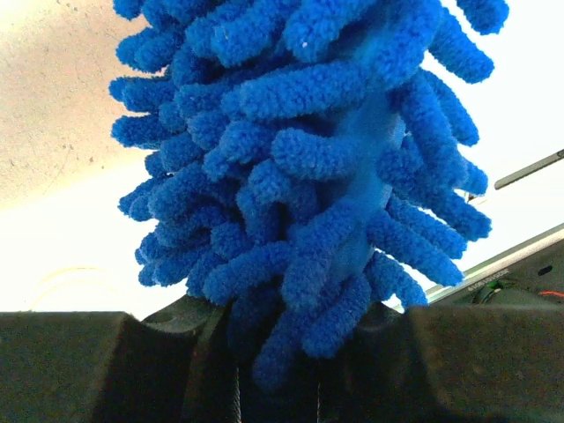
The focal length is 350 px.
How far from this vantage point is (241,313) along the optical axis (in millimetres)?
84

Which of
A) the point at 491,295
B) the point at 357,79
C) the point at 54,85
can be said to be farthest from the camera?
the point at 491,295

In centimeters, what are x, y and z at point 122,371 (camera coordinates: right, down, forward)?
(-1.7, 1.7, 3.6)

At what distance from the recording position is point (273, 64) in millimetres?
78

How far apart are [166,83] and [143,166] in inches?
7.21

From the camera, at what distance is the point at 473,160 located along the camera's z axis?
0.305m

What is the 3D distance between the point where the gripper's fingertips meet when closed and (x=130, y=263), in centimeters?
17.2

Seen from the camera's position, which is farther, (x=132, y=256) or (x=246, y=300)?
(x=132, y=256)

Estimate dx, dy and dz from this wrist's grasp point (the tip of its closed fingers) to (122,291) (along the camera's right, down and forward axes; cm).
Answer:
(-12.5, 4.6, 12.5)

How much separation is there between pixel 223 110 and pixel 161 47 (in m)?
0.032

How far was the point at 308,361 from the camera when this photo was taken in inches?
3.15

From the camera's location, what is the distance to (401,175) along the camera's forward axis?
0.079 metres

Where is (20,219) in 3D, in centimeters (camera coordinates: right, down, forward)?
(-19.5, 0.7, 25.5)

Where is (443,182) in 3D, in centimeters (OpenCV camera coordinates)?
(3.5, -0.6, 7.4)

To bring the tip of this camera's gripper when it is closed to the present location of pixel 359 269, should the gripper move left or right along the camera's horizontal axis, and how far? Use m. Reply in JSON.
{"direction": "right", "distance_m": 0.021}

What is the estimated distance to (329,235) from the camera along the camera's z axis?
0.244ft

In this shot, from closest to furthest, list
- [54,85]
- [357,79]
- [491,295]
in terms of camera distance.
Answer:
[357,79] → [54,85] → [491,295]

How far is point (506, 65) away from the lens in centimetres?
29.5

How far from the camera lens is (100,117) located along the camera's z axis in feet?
0.828

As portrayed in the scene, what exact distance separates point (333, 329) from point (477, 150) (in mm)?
293

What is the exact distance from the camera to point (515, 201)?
31.9 cm

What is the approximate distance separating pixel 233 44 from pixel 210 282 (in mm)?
54

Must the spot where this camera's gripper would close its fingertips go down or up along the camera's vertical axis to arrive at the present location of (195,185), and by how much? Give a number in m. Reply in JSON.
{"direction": "up", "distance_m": 0.024}

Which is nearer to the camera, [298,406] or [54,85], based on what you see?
[298,406]

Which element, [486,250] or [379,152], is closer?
[379,152]

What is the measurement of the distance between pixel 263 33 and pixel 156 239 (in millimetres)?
62

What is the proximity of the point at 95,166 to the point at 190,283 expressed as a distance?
0.208 meters
